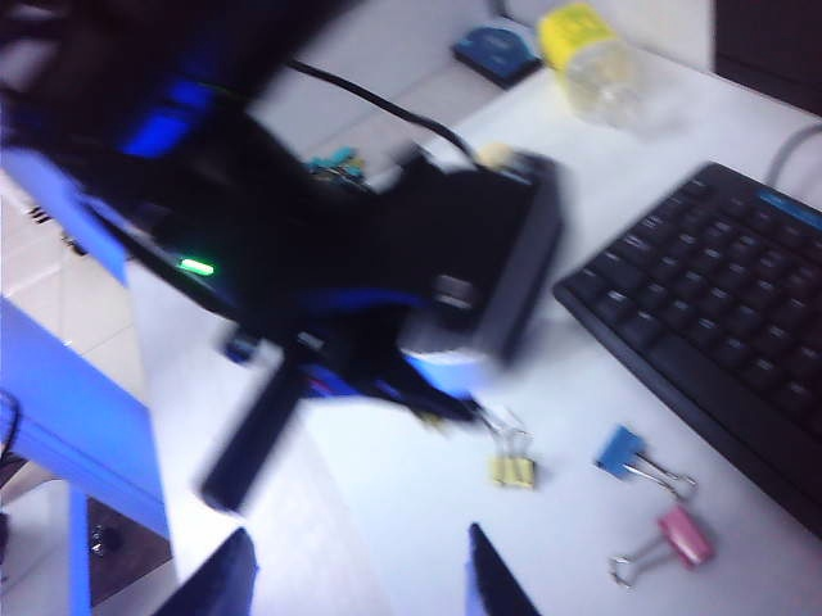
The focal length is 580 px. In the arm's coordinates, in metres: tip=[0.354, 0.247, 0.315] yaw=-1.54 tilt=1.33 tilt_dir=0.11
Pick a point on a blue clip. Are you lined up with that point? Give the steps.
Blue clip: pixel (623, 449)
Where the gripper would land if it went straight down: below the picture
Gap right in the picture ≈ 0.057 m
Gap up in the picture ≈ 0.133 m
Picture right, in the arm's axes = (cos(yaw), sin(yaw)) = (cos(-1.54), sin(-1.54)) = (0.031, -1.000)
Picture up, in the arm's axes = (-sin(yaw), cos(yaw)) = (1.000, 0.031)
Move = gap right × picture right + gap up × picture up = 0.057 × (0.031, -1.000) + 0.133 × (1.000, 0.031) = (0.135, -0.053) m
Target = tip + move = (0.354, 0.247) + (0.135, -0.053) = (0.489, 0.194) m
Length of the move = √(0.135² + (-0.053)²) = 0.145 m
Lined up (within 0.02 m)? 0.145 ≥ 0.02, so no
